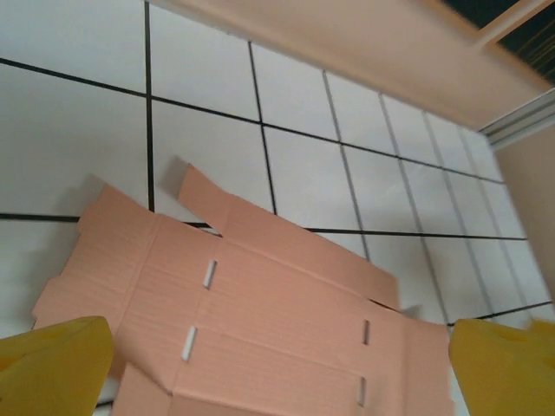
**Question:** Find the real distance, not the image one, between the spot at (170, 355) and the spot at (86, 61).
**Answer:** Close to 206 millimetres.

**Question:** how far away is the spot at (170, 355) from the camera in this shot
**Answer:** Its depth is about 201 millimetres.

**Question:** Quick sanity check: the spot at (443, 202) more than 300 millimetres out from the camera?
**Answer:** yes

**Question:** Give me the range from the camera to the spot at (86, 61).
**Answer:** 238 millimetres, roughly.

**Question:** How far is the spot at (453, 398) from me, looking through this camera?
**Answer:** That's 322 millimetres.

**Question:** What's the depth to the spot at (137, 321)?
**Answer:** 198 millimetres or so.

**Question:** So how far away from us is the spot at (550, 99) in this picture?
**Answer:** I'd estimate 572 millimetres.

